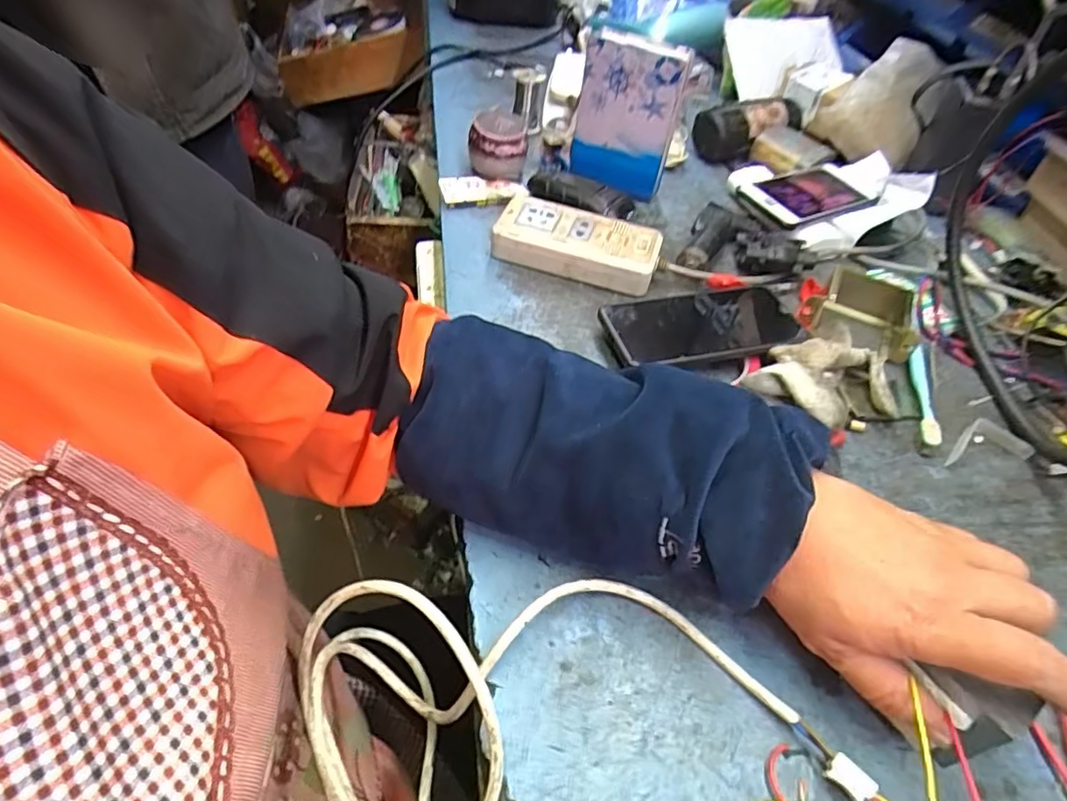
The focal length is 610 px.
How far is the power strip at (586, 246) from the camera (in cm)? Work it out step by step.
Endpoints: (496, 221), (657, 266)
Physical size ≈ 15.5 cm
Apparent size = √((657 - 496)² + (266 - 221)²) = 167 px
Distance = focal length × physical size / apparent size = 610 × 15.5 / 167 = 56.6 cm
